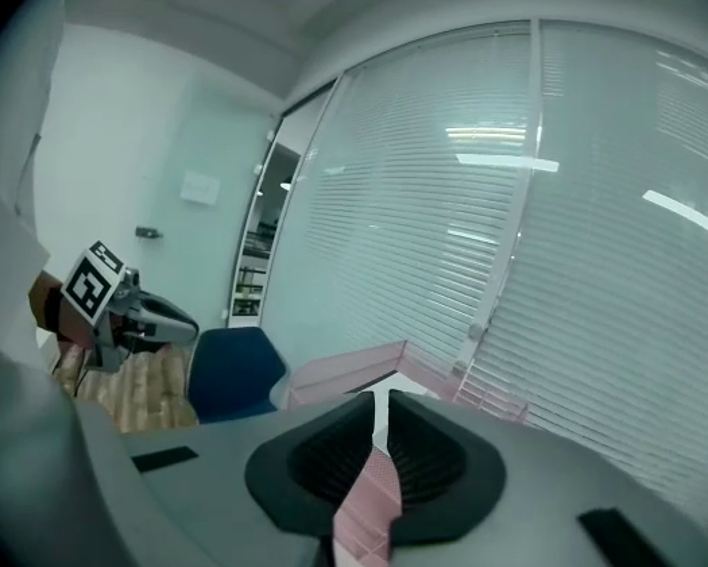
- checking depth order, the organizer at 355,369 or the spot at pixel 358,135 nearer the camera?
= organizer at 355,369
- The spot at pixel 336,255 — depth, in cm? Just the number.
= 80.7
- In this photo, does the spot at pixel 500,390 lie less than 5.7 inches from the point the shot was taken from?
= No.
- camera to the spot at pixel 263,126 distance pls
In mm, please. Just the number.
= 1674
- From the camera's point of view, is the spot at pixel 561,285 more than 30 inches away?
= No.
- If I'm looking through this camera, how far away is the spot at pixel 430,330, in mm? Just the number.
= 509
